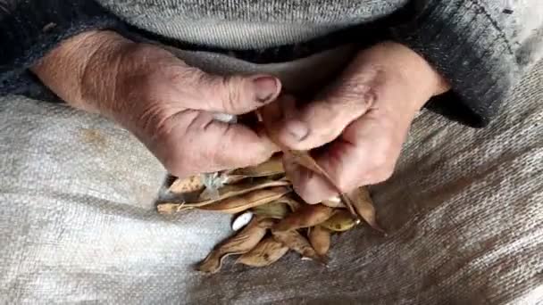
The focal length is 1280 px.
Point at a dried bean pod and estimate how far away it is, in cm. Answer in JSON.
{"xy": [263, 253], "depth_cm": 106.5}
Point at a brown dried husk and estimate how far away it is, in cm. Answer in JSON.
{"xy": [221, 195], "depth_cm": 104.8}
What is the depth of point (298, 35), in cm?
96.4
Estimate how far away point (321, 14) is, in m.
0.916
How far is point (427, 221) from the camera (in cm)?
101.6
